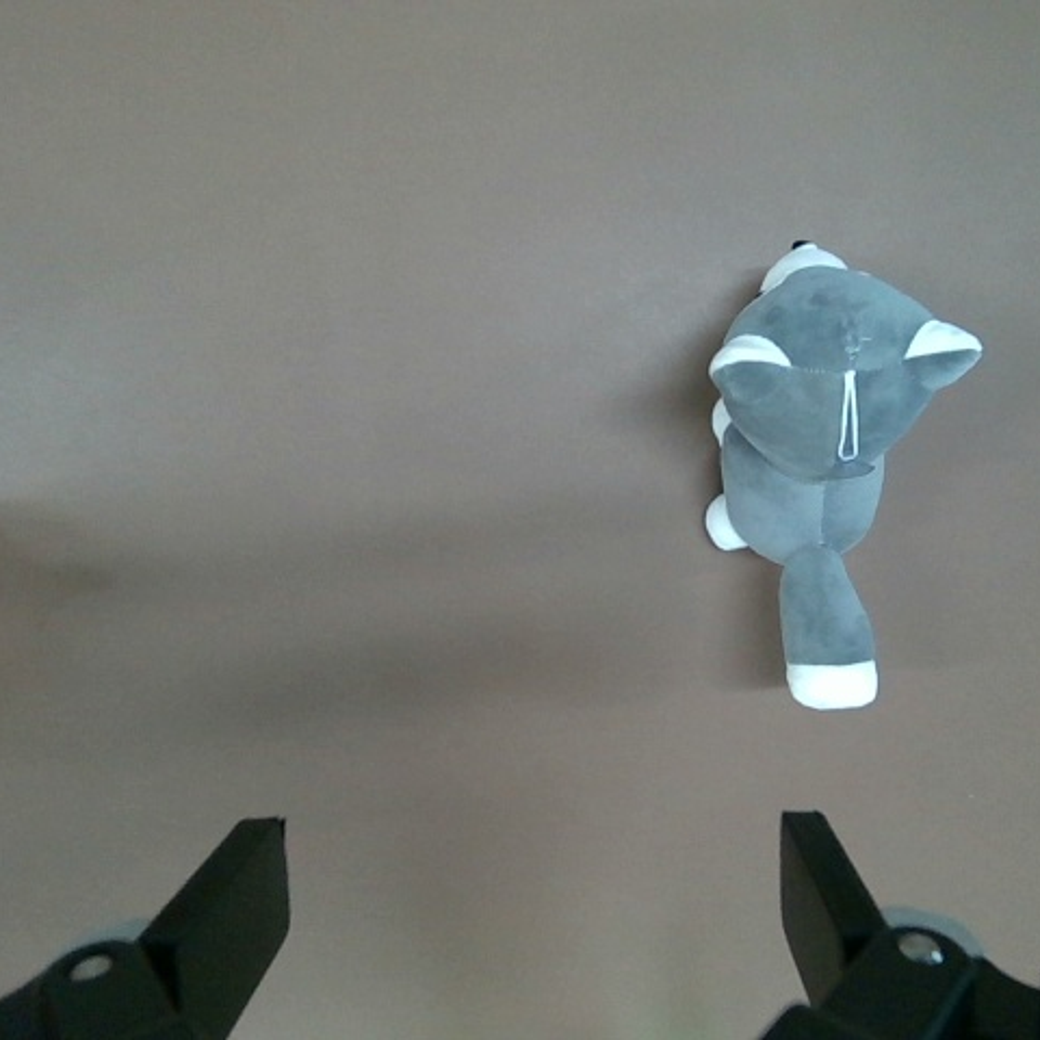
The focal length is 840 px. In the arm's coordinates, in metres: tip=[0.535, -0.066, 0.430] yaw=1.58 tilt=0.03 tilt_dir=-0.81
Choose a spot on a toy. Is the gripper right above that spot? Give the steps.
Toy: pixel (828, 367)
Going straight down, the gripper lands at: (583, 523)
Gap right in the image ≈ 0.130 m
Gap up in the image ≈ 0.100 m
Image right, in the arm's axes = (cos(yaw), sin(yaw)) = (cos(1.58), sin(1.58)) = (-0.009, 1.000)
Image up, in the arm's axes = (-sin(yaw), cos(yaw)) = (-1.000, -0.009)
Move = gap right * image right + gap up * image up = 0.130 * (-0.009, 1.000) + 0.100 * (-1.000, -0.009) = (-0.101, 0.129) m
Goal = tip + move = (0.535, -0.066) + (-0.101, 0.129) = (0.434, 0.063) m
Distance to move = sqrt((-0.101)^2 + 0.129^2) = 0.164 m
Lined up (within 0.02 m)? 0.164 >= 0.02, so no
